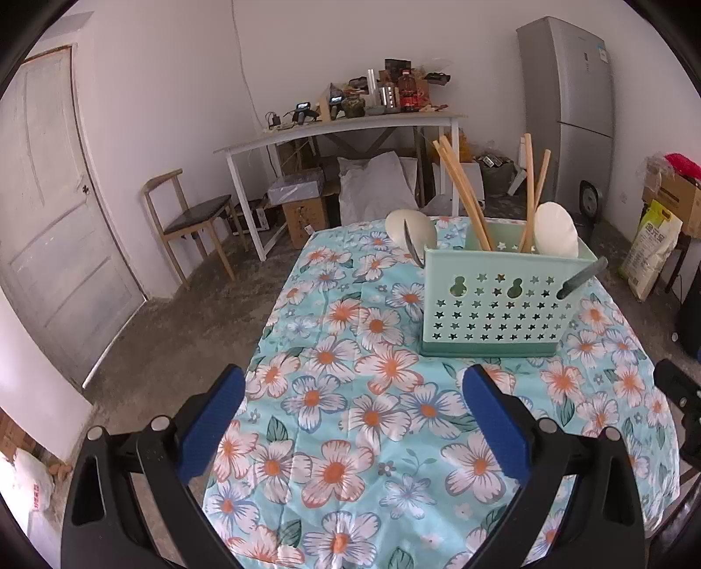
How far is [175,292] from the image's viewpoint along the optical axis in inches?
55.88

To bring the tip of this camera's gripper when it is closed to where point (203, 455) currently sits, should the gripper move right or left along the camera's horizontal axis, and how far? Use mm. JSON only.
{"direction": "left", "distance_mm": 46}

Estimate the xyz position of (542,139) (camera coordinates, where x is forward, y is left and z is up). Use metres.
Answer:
(1.395, -1.452, 1.173)

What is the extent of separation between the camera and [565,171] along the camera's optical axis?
1.30 m

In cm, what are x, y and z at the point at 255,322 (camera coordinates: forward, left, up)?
(110.7, 40.9, -11.9)

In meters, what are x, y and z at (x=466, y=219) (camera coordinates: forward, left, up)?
(0.481, -0.228, 0.147)

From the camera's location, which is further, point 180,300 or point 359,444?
point 180,300

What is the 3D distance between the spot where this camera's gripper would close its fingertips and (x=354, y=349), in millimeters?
172

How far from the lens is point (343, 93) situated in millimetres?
1464

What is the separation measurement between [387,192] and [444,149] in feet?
4.71

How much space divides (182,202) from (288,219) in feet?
2.42

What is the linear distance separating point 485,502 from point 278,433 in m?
0.20

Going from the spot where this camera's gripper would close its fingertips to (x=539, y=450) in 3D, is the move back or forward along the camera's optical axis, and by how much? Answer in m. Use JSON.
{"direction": "back", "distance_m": 0.078}

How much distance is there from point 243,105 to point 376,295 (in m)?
2.48

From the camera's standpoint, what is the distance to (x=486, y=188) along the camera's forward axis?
1762 mm

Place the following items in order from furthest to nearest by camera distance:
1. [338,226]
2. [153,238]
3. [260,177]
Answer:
[260,177], [338,226], [153,238]

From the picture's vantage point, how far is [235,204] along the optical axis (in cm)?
193.2

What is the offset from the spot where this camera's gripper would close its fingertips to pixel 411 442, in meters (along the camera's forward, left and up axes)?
(0.082, -0.055, -0.098)

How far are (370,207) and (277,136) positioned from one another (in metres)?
0.74

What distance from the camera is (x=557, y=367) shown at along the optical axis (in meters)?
0.24

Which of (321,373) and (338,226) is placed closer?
(321,373)

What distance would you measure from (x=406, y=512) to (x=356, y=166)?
169.1 centimetres

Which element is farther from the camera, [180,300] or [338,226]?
[338,226]

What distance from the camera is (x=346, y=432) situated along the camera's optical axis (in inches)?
9.04

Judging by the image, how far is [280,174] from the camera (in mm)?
1680

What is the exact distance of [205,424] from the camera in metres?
0.07

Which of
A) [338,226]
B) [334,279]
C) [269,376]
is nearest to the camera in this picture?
[269,376]
